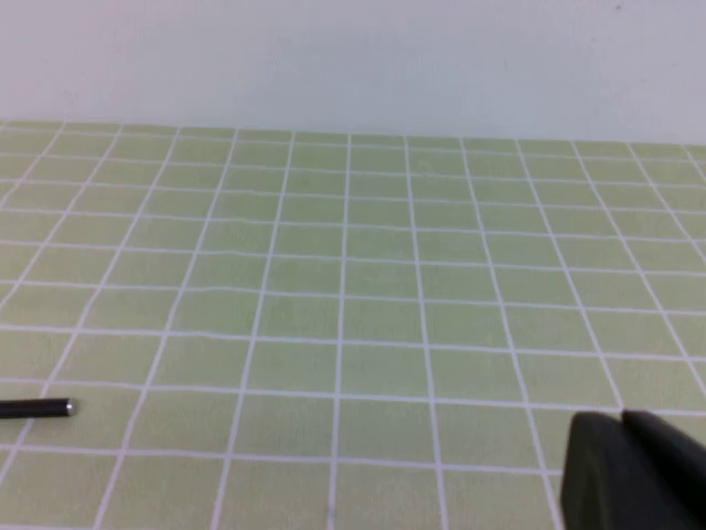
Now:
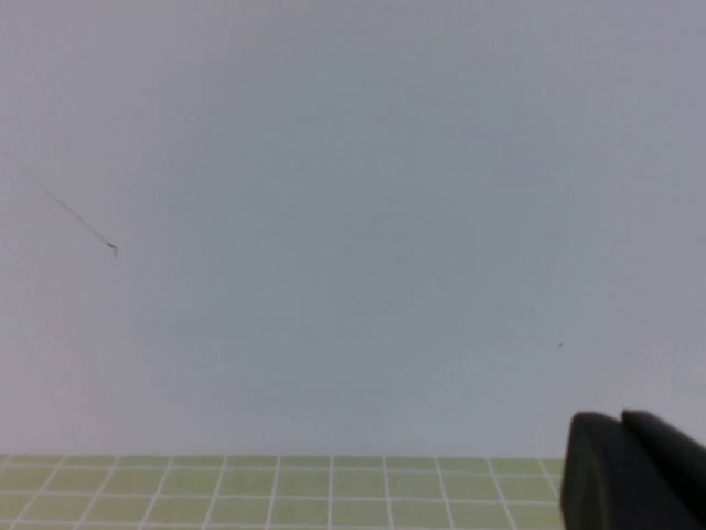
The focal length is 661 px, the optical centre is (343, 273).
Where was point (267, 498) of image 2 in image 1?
[282, 169]
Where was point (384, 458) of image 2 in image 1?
[406, 137]
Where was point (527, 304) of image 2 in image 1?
out of view
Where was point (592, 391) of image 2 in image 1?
[647, 63]
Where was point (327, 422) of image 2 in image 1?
[345, 94]
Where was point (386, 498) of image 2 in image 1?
[406, 173]
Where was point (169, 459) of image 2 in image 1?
[176, 130]
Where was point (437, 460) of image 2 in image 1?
[462, 140]
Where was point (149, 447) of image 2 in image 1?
[154, 117]
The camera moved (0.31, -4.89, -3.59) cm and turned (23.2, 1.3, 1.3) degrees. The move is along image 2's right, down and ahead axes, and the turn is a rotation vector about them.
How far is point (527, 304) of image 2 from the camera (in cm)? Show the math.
Match in image 1: out of view, so can't triangulate
Depth: about 50.9 cm
